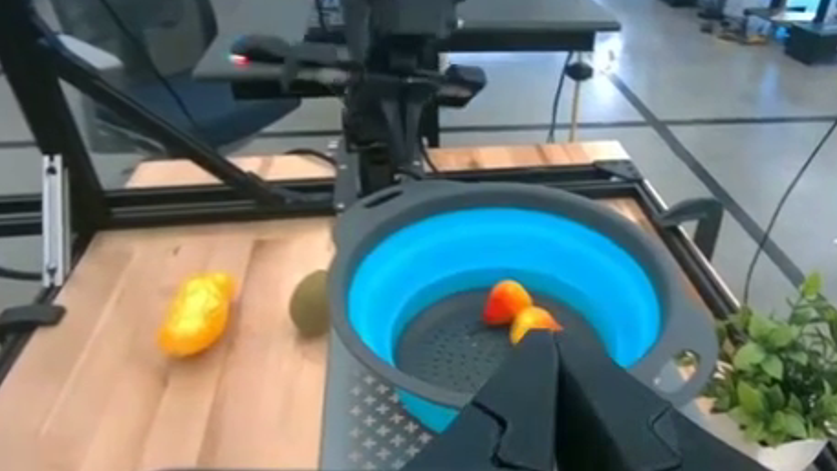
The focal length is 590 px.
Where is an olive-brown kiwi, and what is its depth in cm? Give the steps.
Position in the image: (308, 303)
Edge pixels: (307, 276), (310, 336)
Apparent size = sqrt((310 - 307)^2 + (336 - 276)^2) = 60 px
True size ≈ 6.2 cm
Depth = focal length * true size / apparent size = 590 * 6.2 / 60 = 61.0 cm
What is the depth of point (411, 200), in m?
0.400
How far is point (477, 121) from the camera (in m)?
3.088
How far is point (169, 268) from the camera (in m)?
0.693
